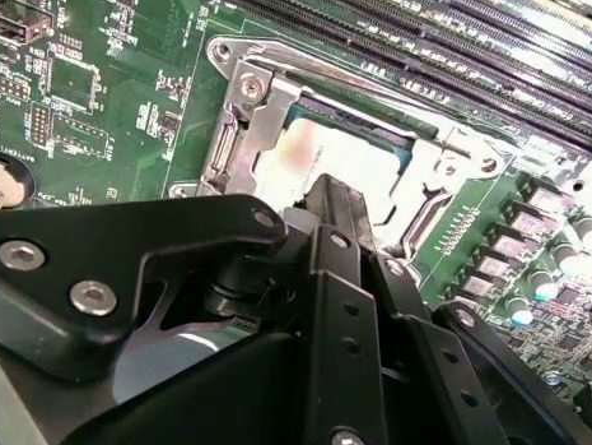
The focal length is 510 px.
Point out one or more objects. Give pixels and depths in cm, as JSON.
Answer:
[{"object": "cpu", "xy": [311, 156], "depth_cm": 16.9}]

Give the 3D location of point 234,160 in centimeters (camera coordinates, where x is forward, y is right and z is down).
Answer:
(17.4, -2.1, -2.1)

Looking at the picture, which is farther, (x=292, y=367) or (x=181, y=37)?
(x=181, y=37)

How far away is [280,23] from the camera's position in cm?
15.2

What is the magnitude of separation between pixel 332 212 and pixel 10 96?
0.403 feet

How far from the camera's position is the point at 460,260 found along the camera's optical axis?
19.4 centimetres

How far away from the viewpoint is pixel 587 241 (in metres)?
0.173

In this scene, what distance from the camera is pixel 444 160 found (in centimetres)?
16.7

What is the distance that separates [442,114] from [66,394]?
13.4 centimetres

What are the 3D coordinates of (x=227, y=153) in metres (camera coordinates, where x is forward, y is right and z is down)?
(0.174, -0.024, -0.023)

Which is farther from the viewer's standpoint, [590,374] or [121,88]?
[590,374]

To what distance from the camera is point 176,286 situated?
10.1 centimetres

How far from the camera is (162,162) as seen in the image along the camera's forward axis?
0.607 feet

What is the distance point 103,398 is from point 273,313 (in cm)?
4.5

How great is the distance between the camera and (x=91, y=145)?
185 mm

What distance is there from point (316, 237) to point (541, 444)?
0.064m

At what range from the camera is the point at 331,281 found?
9.9 cm

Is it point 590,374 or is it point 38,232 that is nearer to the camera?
point 38,232
